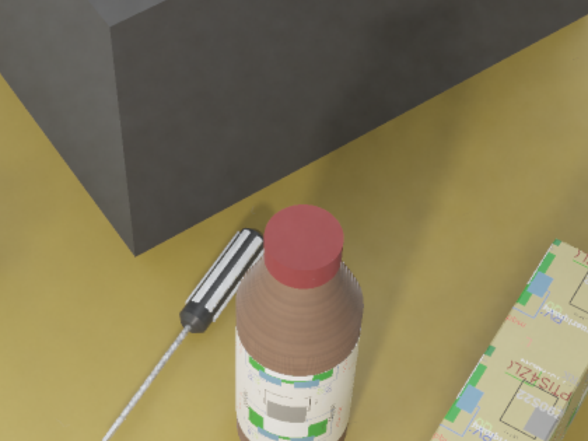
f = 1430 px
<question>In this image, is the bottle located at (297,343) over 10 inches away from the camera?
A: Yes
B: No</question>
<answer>A: Yes</answer>
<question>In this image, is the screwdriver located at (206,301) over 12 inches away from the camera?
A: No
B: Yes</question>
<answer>B: Yes</answer>
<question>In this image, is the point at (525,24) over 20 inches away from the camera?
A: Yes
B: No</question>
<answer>A: Yes</answer>
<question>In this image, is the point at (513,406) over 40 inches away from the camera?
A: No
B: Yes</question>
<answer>A: No</answer>
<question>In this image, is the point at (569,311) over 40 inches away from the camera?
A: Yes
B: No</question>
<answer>B: No</answer>
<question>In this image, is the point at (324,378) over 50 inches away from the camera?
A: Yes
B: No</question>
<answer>B: No</answer>
